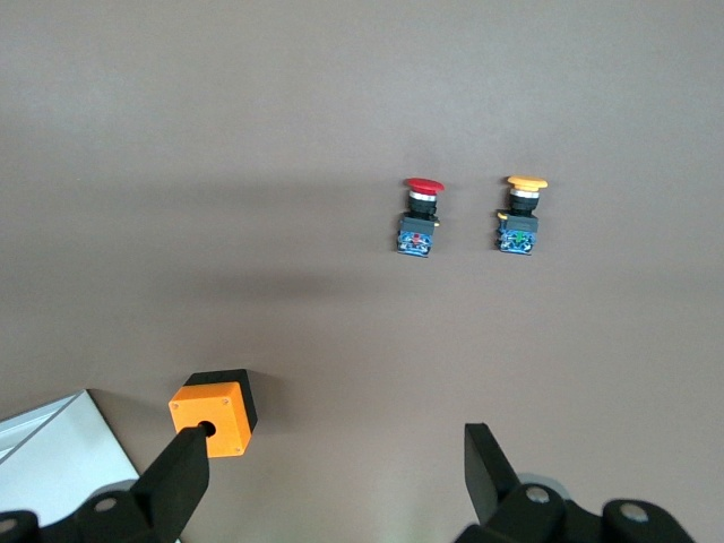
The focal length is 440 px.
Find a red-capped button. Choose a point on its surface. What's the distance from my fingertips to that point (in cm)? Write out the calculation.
Where the fingertips would meet: at (335, 432), depth ≈ 16.4 cm
Red-capped button: at (428, 187), depth ≈ 43.3 cm
Forward = object depth - fingertip depth = 43.3 - 16.4 = 26.9 cm
Right of the fingertips ≈ 7.4 cm
Down from the fingertips ≈ -14.5 cm
Total distance = √(forward² + right² + down²) = √(26.9² + 7.4² + (-14.5)²) = 31.4 cm
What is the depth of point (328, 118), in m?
0.446
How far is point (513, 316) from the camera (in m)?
0.500
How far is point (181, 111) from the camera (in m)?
0.449
